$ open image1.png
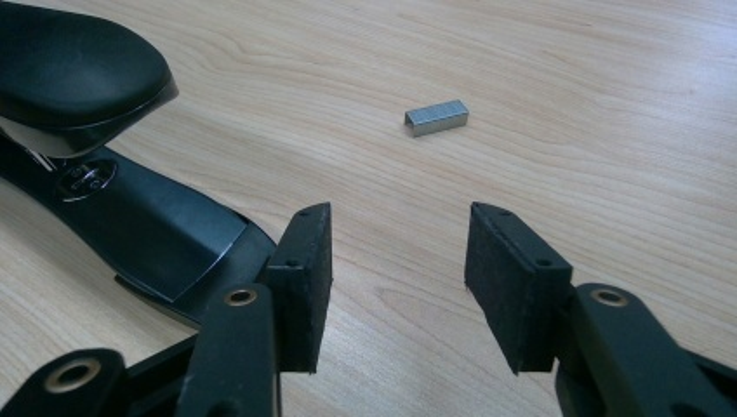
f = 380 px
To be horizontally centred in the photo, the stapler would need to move right.
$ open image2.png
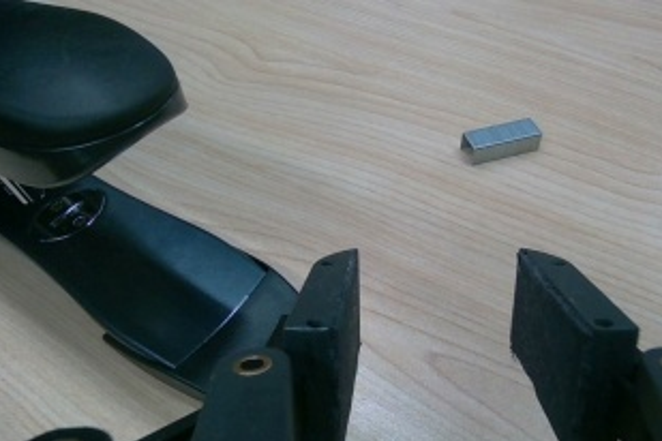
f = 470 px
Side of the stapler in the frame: left.
